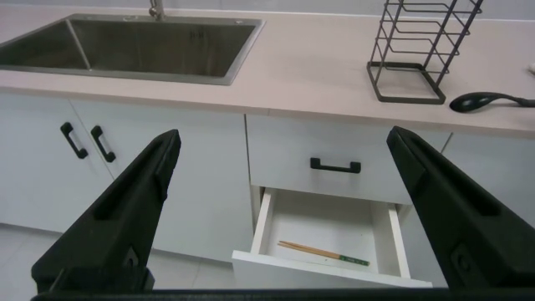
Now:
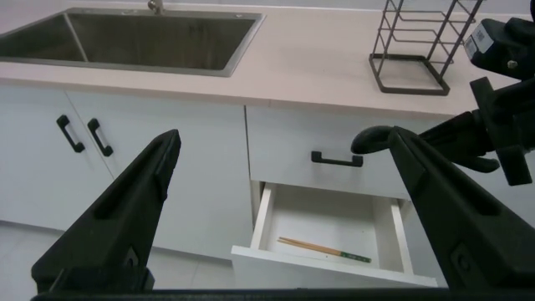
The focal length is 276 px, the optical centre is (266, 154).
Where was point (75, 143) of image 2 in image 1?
[78, 149]
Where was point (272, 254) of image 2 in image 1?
[272, 259]
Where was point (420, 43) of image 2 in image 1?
[417, 53]
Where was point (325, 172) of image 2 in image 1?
[324, 178]
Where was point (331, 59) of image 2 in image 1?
[330, 67]
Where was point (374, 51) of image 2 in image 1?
[372, 59]
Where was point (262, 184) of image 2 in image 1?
[262, 189]
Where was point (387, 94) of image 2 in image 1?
[384, 103]
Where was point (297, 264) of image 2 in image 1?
[296, 269]
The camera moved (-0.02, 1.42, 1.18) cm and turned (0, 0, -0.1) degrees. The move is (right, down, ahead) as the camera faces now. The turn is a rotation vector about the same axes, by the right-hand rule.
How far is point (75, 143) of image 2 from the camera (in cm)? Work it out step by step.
In image 1: (78, 149)
Lens distortion: small
With the camera's turn undone = (78, 149) rotated by (0, 0, 0.1) degrees = (78, 149)
Parallax in y = 149 − 143 = 6 px, too small to triangulate
Depth ≈ 66.3 cm
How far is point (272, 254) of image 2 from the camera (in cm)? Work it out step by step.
In image 1: (272, 259)
Lens distortion: small
With the camera's turn undone = (272, 259) rotated by (0, 0, 0.1) degrees = (272, 259)
Parallax in y = 259 − 254 = 5 px, too small to triangulate
Depth ≈ 52.2 cm
